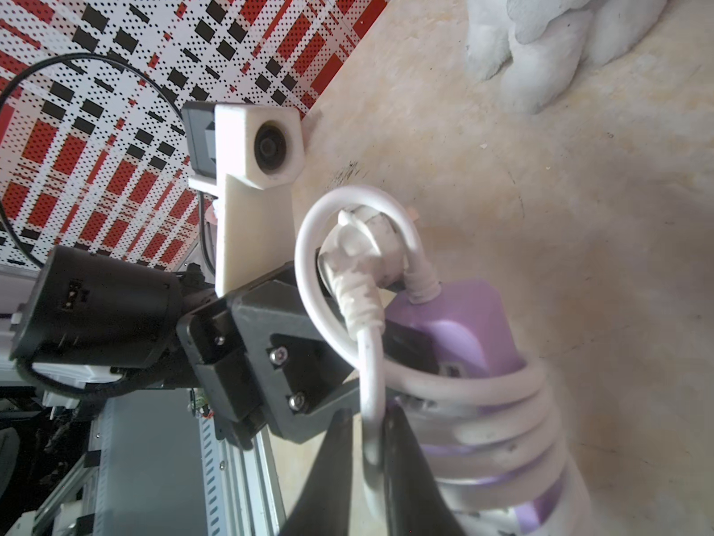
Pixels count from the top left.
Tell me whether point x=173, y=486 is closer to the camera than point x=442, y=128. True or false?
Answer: false
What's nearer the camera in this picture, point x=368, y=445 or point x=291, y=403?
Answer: point x=368, y=445
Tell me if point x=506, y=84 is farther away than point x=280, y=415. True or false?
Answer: true
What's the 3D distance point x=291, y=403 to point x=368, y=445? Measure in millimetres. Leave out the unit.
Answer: 54
